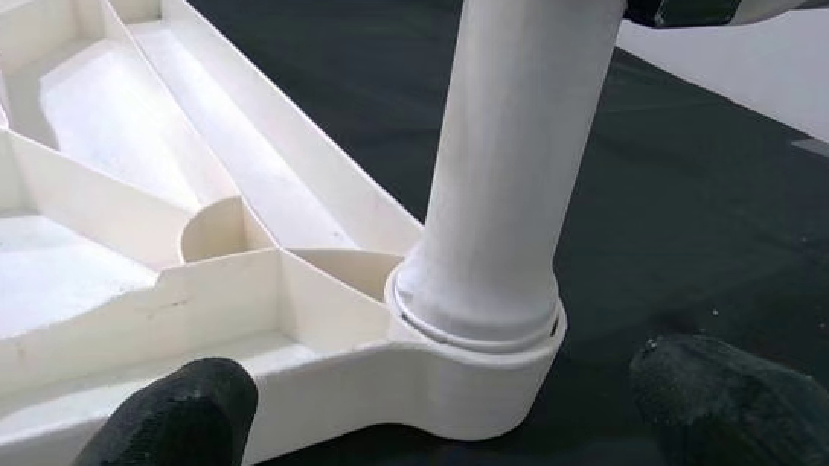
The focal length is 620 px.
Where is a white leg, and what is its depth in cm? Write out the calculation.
Location: (477, 285)
Opposite edges: (442, 134), (579, 164)
Size in pixels = √((579 - 442)² + (164 - 134)²) = 140 px
Actual size ≈ 3.6 cm
Depth = focal length × actual size / size in pixels = 620 × 3.6 / 140 = 15.9 cm
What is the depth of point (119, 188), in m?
0.23
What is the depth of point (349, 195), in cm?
26.4
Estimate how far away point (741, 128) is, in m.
0.55
